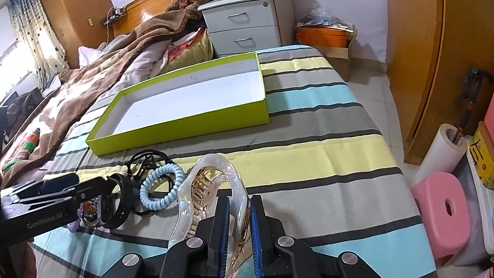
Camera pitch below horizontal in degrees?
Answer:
43 deg
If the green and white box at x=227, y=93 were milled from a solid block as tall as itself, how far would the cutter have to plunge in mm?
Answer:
30 mm
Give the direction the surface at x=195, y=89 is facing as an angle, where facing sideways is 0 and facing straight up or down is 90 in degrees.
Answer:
88 deg
